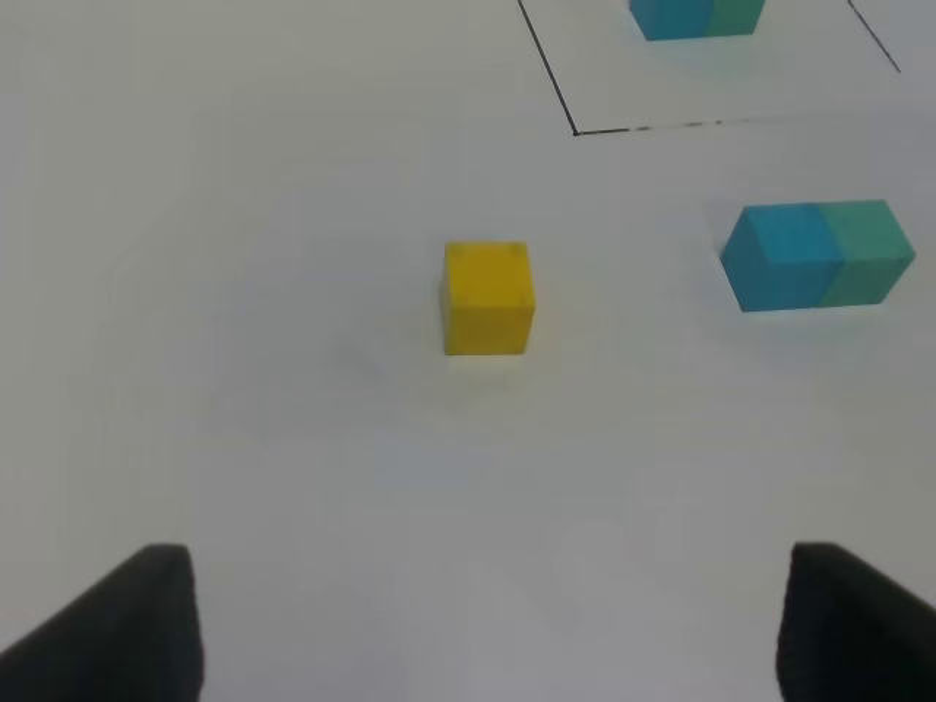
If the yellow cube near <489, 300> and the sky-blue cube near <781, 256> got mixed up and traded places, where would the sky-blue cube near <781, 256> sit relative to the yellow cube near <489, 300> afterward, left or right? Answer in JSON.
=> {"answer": "left"}
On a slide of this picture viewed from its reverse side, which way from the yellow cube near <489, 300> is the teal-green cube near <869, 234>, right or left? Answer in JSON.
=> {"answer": "left"}
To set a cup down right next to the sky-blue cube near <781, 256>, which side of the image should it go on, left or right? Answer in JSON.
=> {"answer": "right"}
